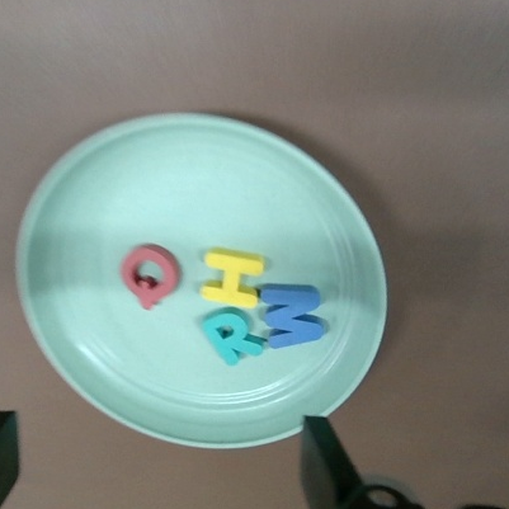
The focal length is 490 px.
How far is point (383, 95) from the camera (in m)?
0.231
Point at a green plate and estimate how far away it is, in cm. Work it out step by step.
Pixel: (185, 183)
Edge pixels: (33, 196), (370, 365)
Span in pixels = √((370 - 33)² + (365 - 196)²) = 377 px
Physical span ≈ 19.8 cm
Depth = focal length · physical span / span in pixels = 490 · 19.8 / 377 = 25.7 cm
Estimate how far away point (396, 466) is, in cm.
31.6
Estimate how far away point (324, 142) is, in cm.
24.5
